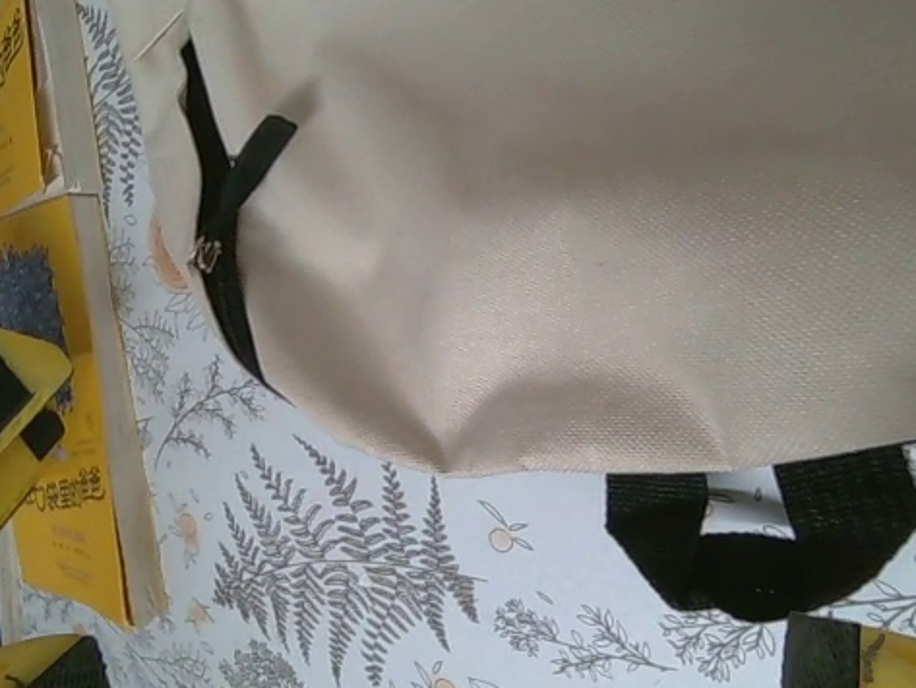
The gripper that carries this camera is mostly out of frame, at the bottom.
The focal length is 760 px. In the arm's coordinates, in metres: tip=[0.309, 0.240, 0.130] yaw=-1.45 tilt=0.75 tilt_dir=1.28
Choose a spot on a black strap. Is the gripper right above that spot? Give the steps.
Black strap: pixel (762, 543)
Going straight down, the gripper lands at: (760, 463)
Error right in the picture ~ 0.004 m
Error up in the picture ~ -0.016 m
Picture right, in the arm's axes = (cos(yaw), sin(yaw)) = (cos(-1.45), sin(-1.45)) = (0.121, -0.993)
Picture up, in the arm's axes = (-sin(yaw), cos(yaw)) = (0.993, 0.121)
Move = error right * picture right + error up * picture up = 0.004 * (0.121, -0.993) + (-0.016) * (0.993, 0.121) = (-0.015, -0.006) m
Goal = tip + move = (0.309, 0.240) + (-0.015, -0.006) = (0.294, 0.234) m
Distance to move = sqrt((-0.015)**2 + (-0.006)**2) = 0.016 m
Lined up (within 0.02 m)? 0.016 < 0.02, so yes
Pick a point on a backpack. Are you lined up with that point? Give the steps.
Backpack: pixel (630, 167)
Going straight down, the gripper lands at: (760, 463)
Error right in the picture ~ -0.017 m
Error up in the picture ~ 0.067 m
Picture right, in the arm's axes = (cos(yaw), sin(yaw)) = (cos(-1.45), sin(-1.45)) = (0.121, -0.993)
Picture up, in the arm's axes = (-sin(yaw), cos(yaw)) = (0.993, 0.121)
Move = error right * picture right + error up * picture up = -0.017 * (0.121, -0.993) + 0.067 * (0.993, 0.121) = (0.064, 0.025) m
Goal = tip + move = (0.309, 0.240) + (0.064, 0.025) = (0.373, 0.265) m
Distance to move = sqrt(0.064**2 + 0.025**2) = 0.069 m
Lined up (within 0.02 m)? 0.069 >= 0.02, so no
